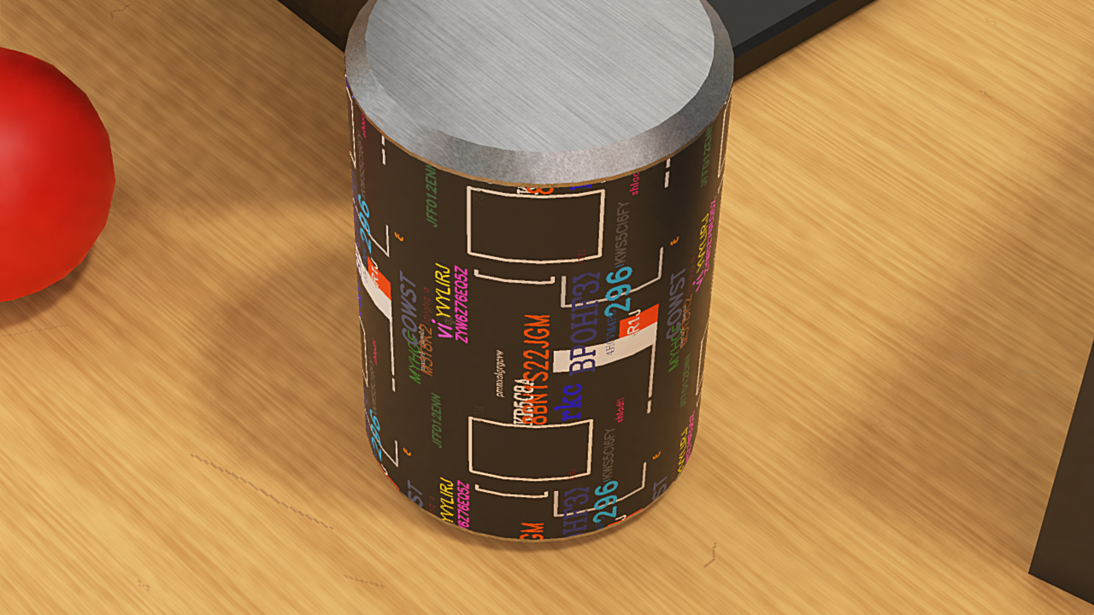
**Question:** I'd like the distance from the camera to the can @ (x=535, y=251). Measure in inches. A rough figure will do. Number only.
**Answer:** 16

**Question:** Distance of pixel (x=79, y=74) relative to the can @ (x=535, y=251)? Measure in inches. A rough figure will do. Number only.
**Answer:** 9

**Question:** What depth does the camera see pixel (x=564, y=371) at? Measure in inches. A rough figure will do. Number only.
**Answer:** 17

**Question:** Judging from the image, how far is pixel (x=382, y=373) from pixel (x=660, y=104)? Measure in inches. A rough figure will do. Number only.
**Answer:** 4

